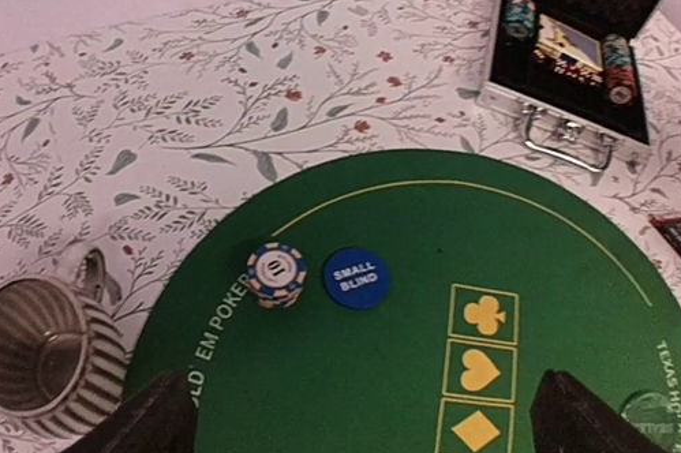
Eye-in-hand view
| the blue disc near <356, 273> forward separation from the fingertips along the gripper's axis (mm) | 209 |
| jaw tip to the striped cup distance (mm) | 282 |
| the blue disc near <356, 273> lateral position vs fingertips (mm; use signs: + is right) | -6 |
